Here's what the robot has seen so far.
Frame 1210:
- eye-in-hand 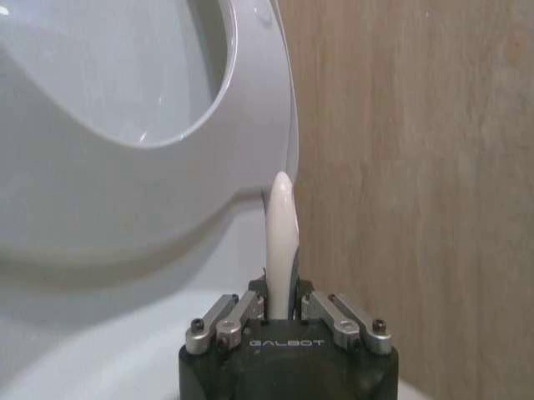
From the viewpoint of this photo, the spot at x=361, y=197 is fifty-six centimetres away.
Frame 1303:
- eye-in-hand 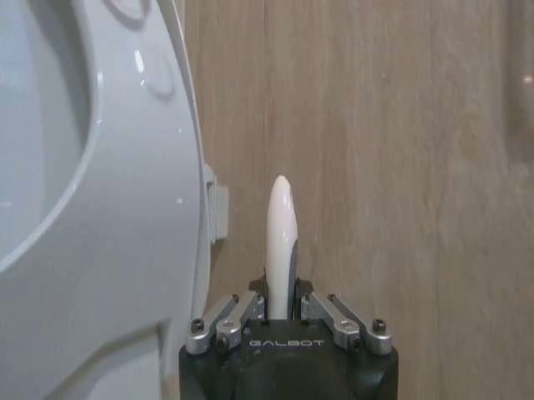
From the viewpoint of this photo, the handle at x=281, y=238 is nineteen centimetres away.
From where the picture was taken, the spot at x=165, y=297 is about twenty centimetres away.
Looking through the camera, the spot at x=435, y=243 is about thirty-eight centimetres away.
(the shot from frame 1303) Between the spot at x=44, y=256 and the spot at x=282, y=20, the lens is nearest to the spot at x=44, y=256.
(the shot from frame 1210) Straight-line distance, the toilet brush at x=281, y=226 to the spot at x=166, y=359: eleven centimetres.
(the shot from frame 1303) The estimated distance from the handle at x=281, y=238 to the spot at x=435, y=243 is thirty centimetres.
